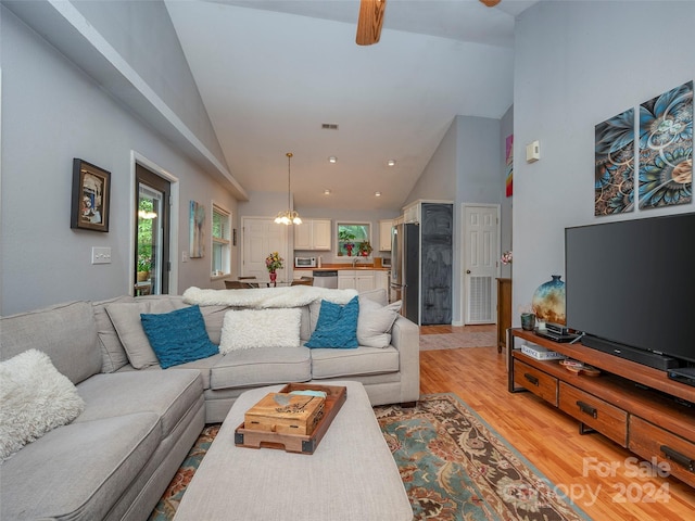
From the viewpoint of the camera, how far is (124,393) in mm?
1571

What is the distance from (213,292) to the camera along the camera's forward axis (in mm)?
2625

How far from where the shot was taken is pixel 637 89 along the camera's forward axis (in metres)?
2.09

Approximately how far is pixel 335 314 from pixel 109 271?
73.9 inches

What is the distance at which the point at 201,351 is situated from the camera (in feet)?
7.22

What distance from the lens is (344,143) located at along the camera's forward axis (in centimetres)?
553

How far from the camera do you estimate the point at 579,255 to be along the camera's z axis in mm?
2275

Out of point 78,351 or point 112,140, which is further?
point 112,140

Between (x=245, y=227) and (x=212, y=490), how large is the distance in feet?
21.2

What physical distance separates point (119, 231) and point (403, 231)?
159 inches

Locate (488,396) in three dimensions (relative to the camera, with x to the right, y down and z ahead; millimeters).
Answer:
(1151, 1116, 2553)

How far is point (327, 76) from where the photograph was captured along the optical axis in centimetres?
424

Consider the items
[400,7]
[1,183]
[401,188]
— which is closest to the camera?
[1,183]

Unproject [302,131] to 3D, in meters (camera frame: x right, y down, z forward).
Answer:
(-0.75, -2.14, 5.20)

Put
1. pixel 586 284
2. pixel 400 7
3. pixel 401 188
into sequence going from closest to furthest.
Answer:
pixel 586 284 → pixel 400 7 → pixel 401 188

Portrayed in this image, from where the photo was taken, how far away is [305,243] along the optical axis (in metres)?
7.42

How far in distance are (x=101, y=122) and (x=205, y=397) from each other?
7.29 feet

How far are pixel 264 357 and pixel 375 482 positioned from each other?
1322 mm

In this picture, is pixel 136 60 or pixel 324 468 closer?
pixel 324 468

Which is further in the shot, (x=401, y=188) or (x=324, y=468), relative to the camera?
(x=401, y=188)

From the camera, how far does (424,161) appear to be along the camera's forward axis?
20.2ft

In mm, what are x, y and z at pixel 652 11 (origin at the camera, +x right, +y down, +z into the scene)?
(1942, -1589, 1987)

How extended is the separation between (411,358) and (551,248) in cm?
165
